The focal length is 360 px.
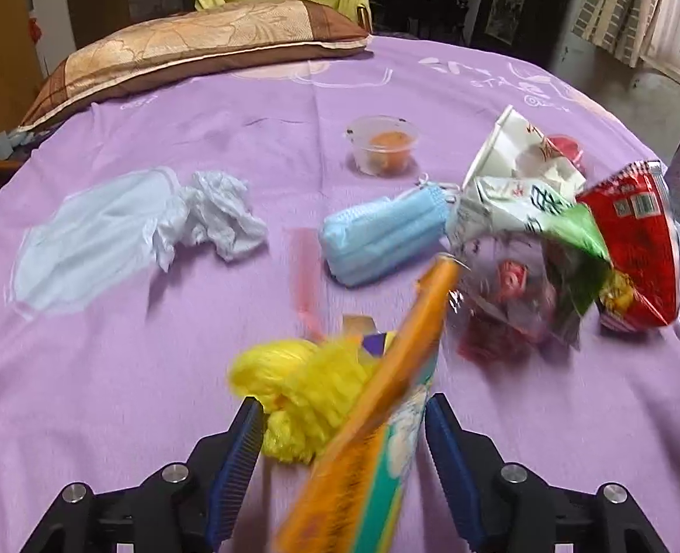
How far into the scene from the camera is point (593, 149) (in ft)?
1.168

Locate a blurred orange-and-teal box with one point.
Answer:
(375,441)

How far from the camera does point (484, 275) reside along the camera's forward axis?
0.138 m

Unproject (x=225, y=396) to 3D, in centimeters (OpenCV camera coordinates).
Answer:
(-5.0, 5.1, 14.5)

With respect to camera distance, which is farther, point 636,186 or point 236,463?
point 636,186

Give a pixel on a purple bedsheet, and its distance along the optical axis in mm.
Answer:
[54,382], 140 mm

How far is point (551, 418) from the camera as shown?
0.138 metres

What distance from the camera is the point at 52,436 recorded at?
120mm

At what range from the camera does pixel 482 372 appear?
0.511 ft

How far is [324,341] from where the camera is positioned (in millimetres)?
166

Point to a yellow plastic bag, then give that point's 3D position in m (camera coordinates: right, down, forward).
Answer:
(299, 394), at (-0.014, 0.040, 0.116)

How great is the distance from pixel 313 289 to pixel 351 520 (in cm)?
12.1

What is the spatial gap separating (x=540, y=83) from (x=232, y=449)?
74.6 cm

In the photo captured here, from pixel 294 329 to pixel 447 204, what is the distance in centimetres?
10.4

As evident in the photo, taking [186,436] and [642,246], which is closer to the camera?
[186,436]

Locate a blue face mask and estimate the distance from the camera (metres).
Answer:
[381,236], 0.178 metres

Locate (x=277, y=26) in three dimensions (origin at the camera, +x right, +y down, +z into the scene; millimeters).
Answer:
(-99, -403, 467)

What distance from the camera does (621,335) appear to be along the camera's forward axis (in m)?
0.170

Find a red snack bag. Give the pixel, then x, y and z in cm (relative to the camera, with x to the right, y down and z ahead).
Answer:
(638, 242), at (18.4, -2.7, 16.6)

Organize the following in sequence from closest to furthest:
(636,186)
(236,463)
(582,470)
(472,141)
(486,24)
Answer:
(236,463) → (582,470) → (636,186) → (472,141) → (486,24)

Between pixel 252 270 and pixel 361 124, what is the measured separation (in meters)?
0.152

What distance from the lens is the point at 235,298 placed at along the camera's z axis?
0.597 ft

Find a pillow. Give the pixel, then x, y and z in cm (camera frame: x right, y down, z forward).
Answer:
(194, 49), at (-21.7, -34.8, 43.1)
